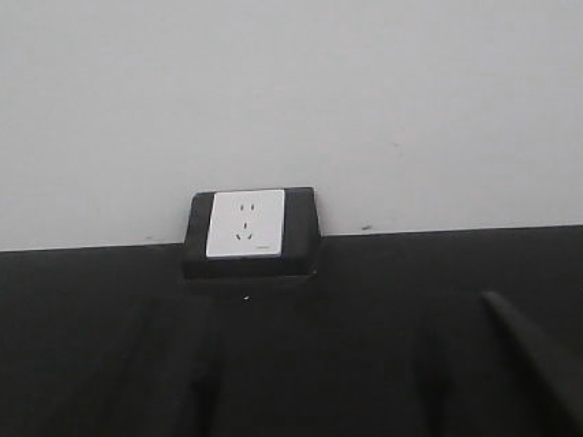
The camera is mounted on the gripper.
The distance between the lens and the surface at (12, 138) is 834 millimetres.
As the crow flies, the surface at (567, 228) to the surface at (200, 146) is 440 millimetres.
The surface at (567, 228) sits 773 millimetres from the camera.
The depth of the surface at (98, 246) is 885 millimetres.
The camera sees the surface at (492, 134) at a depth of 745 millimetres.
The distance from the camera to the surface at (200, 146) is 803 millimetres.
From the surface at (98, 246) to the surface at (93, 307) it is 150 millimetres.
